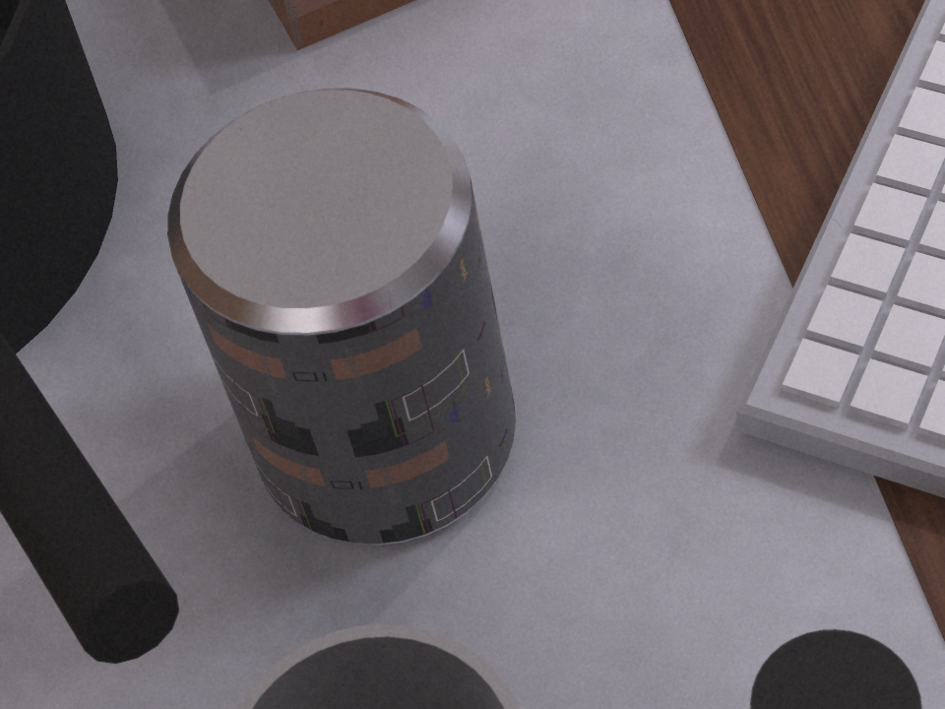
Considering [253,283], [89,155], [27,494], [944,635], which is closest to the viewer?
[27,494]

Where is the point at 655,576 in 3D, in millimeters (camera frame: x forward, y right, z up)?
(555, 48, -59)

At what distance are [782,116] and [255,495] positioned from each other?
0.648 feet

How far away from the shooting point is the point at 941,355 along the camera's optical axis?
0.56 meters

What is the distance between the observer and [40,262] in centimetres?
60.9

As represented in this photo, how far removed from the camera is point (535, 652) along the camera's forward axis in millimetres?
547

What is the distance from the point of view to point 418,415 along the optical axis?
20.48 inches

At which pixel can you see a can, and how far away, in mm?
(348, 311), 481 mm

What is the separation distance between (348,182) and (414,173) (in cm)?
1.6

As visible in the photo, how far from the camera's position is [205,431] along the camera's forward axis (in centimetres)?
59.8

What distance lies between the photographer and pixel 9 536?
587mm

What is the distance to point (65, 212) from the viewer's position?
613 millimetres

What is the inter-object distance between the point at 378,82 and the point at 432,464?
17.0 centimetres

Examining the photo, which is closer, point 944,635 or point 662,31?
point 944,635

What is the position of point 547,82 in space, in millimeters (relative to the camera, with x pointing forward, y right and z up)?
(656, 24, 85)

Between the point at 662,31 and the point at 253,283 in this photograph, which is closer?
the point at 253,283

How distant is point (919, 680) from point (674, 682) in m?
0.06

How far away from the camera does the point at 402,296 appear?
48.3 centimetres
